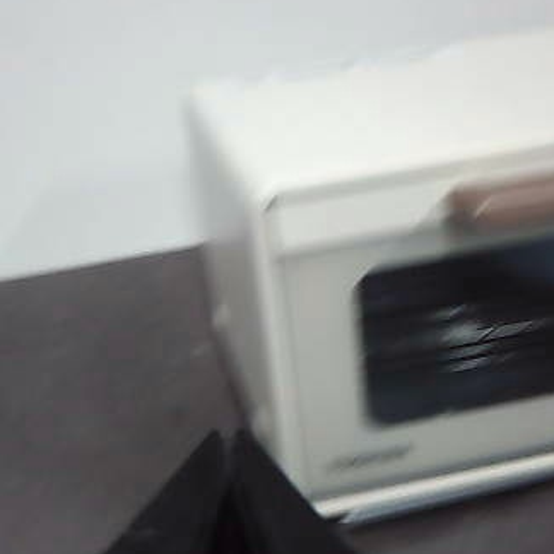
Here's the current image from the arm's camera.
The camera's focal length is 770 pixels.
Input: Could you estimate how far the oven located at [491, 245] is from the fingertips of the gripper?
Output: Approx. 24.7 cm
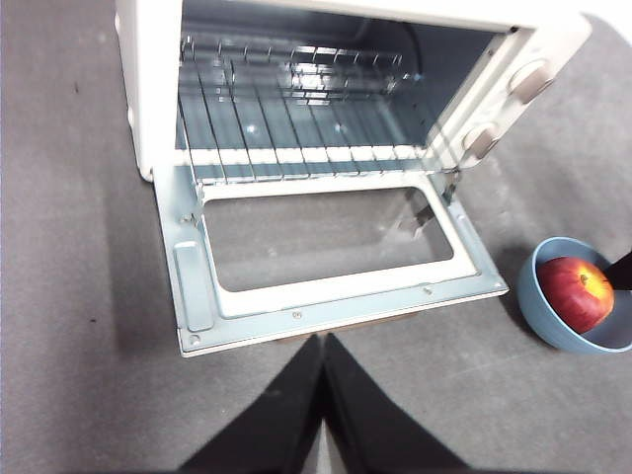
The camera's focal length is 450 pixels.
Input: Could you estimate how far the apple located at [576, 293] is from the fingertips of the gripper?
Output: Approx. 37.2 cm
